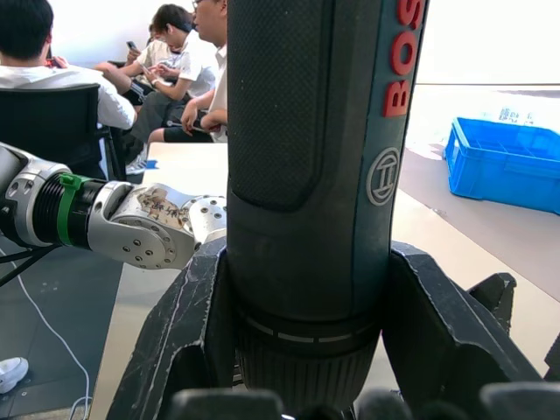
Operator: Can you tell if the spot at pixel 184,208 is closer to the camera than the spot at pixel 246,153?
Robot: No.
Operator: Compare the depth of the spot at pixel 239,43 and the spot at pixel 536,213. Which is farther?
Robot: The spot at pixel 536,213, it's more distant.
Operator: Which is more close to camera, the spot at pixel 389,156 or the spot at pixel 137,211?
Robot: The spot at pixel 389,156, I think.
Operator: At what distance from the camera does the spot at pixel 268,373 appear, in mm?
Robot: Depth: 80 mm.
